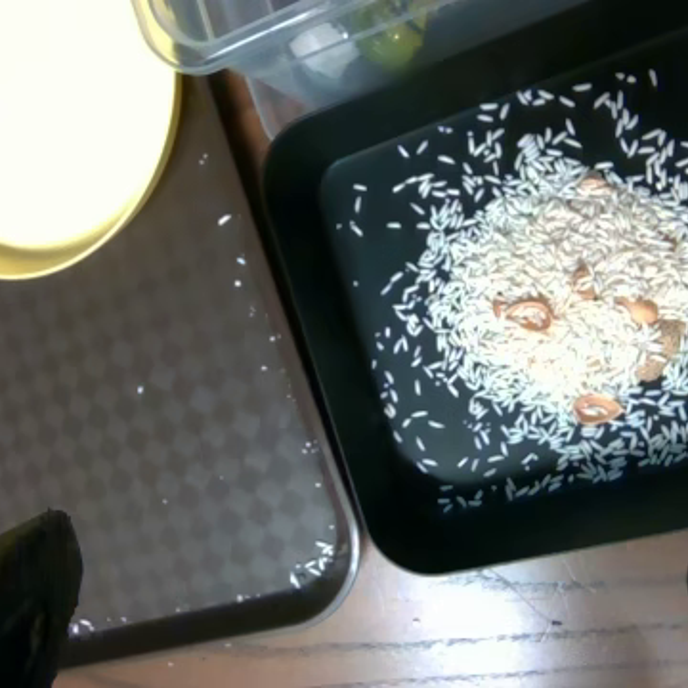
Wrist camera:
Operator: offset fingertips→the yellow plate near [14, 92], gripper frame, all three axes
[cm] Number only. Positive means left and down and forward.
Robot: (18.4, -5.7, 25.9)
